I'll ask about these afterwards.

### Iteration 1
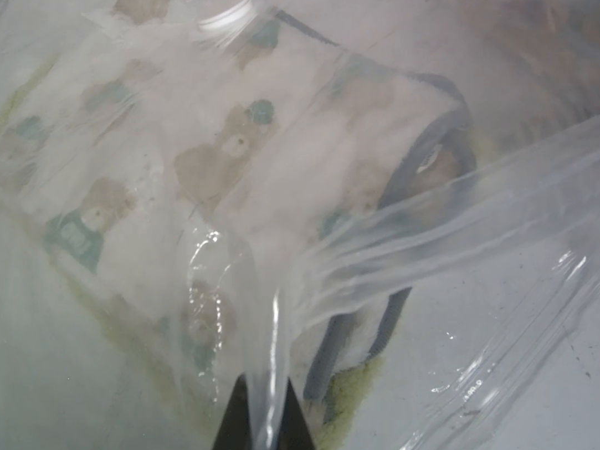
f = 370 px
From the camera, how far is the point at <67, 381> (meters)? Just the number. 0.243
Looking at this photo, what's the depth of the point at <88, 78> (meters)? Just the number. 0.292
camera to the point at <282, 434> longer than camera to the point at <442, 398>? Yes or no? no

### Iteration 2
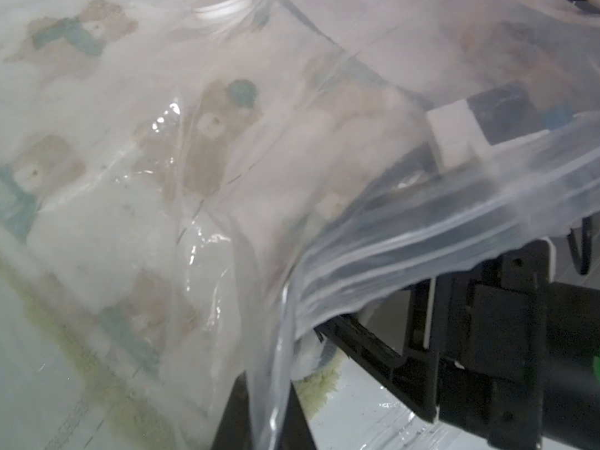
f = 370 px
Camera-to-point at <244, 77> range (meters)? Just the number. 0.239
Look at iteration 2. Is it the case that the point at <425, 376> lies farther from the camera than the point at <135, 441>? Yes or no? no
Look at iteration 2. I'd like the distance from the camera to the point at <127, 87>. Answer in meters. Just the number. 0.229

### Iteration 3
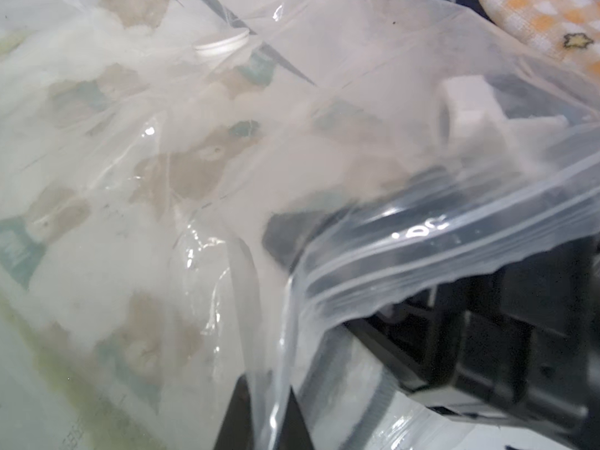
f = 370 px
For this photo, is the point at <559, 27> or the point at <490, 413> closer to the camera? point at <490, 413>
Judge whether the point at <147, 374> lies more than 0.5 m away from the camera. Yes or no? no
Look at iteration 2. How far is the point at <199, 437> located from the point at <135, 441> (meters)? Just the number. 0.036
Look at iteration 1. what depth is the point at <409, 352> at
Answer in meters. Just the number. 0.237

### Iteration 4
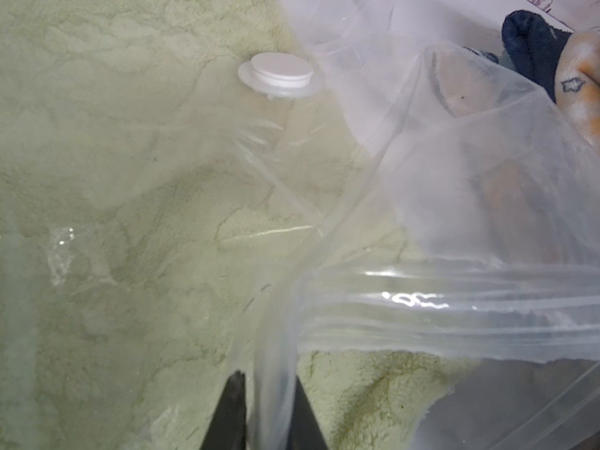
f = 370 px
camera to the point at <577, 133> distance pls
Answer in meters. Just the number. 0.284

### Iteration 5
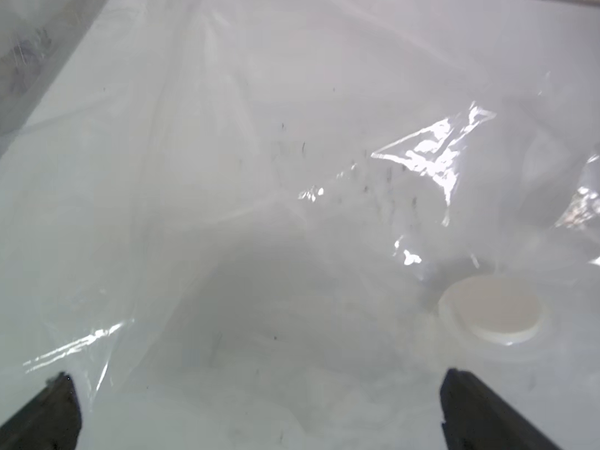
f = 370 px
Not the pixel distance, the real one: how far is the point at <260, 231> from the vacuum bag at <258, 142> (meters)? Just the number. 0.067
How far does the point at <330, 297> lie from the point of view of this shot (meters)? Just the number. 0.227
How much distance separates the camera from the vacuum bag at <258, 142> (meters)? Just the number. 0.268
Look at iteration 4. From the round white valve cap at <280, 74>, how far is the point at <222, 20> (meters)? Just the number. 0.055

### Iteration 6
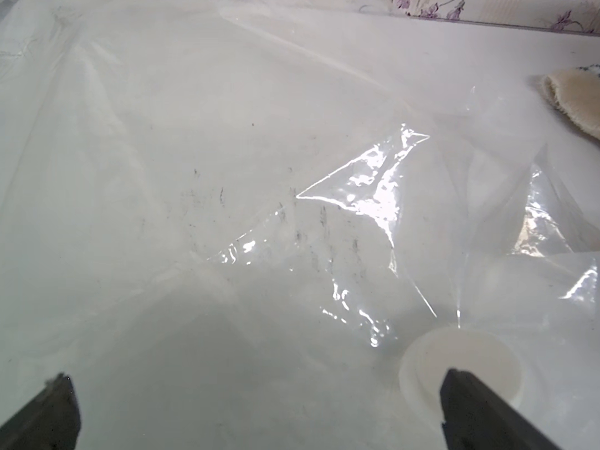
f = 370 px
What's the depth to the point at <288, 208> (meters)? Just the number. 0.225
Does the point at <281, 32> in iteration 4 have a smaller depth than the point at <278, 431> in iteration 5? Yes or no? no
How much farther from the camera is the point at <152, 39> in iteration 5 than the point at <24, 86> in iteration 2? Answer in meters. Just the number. 0.083
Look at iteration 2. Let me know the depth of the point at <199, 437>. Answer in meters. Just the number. 0.201
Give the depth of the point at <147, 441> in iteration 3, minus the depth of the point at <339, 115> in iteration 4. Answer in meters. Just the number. -0.039
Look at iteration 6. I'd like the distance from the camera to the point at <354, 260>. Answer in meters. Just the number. 0.213
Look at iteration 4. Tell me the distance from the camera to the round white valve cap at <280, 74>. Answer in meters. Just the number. 0.229
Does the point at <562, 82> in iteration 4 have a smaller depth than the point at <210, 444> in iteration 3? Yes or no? no
